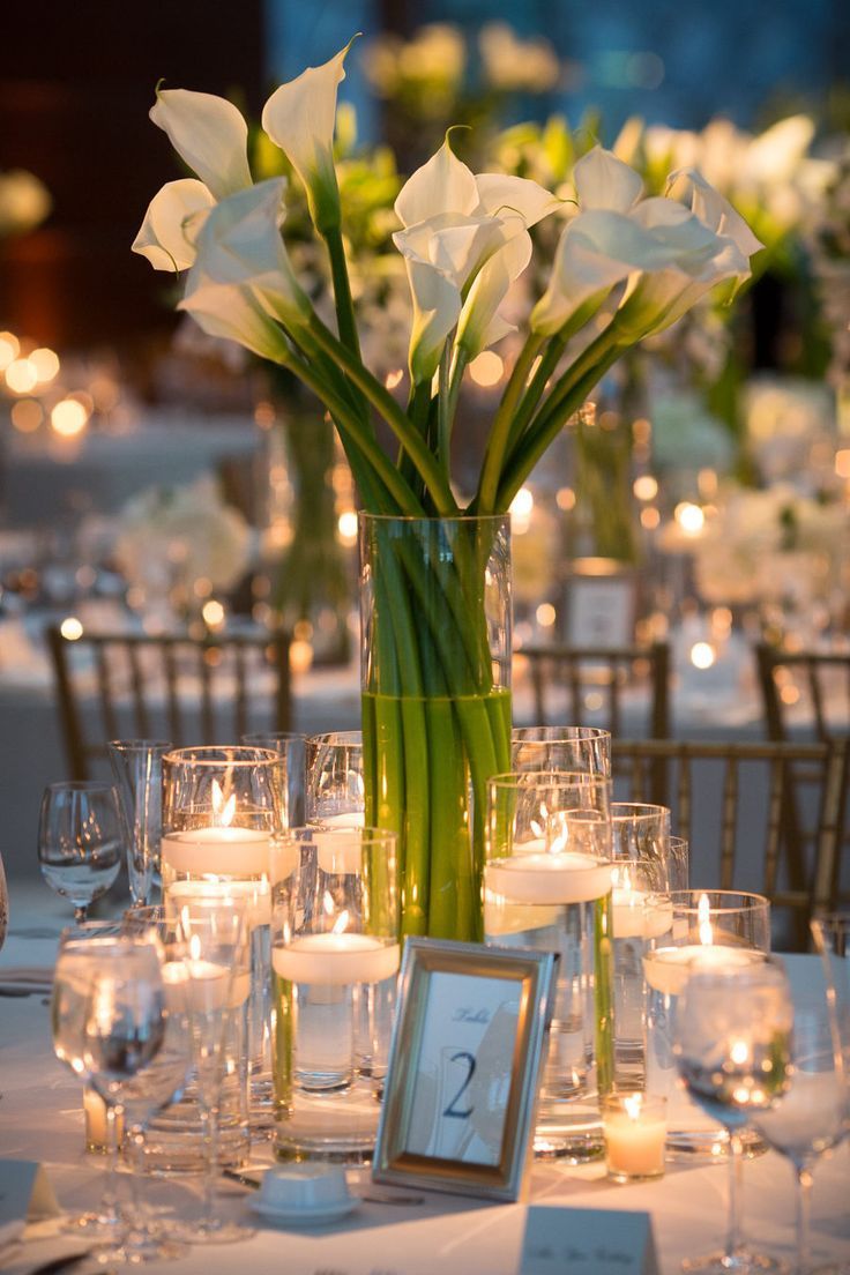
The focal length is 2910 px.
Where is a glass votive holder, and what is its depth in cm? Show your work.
Location: (333, 988)
Opposite edges: (325, 1157), (337, 826)
Apparent size = sqrt((337 - 325)**2 + (1157 - 826)**2) = 331 px
Physical size ~ 20.6 cm
Distance = focal length * physical size / apparent size = 2910 * 20.6 / 331 = 181.1 cm
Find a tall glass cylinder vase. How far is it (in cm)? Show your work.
Location: (433, 701)
Opposite edges: (433, 522), (438, 934)
Apparent size = sqrt((438 - 433)**2 + (934 - 522)**2) = 412 px
Physical size ~ 26.7 cm
Distance = focal length * physical size / apparent size = 2910 * 26.7 / 412 = 188.6 cm
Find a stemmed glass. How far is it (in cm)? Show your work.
Location: (209, 1031)
Opposite edges: (209, 1240), (217, 899)
Apparent size = sqrt((217 - 209)**2 + (1240 - 899)**2) = 341 px
Physical size ~ 20.1 cm
Distance = focal length * physical size / apparent size = 2910 * 20.1 / 341 = 171.5 cm
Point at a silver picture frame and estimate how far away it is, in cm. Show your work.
Location: (464, 1067)
Opposite edges: (444, 1190), (484, 947)
Apparent size = sqrt((484 - 444)**2 + (1190 - 947)**2) = 246 px
Physical size ~ 14.9 cm
Distance = focal length * physical size / apparent size = 2910 * 14.9 / 246 = 176.3 cm
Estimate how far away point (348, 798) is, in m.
1.991
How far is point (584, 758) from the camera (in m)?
1.969
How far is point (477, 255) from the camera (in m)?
1.844
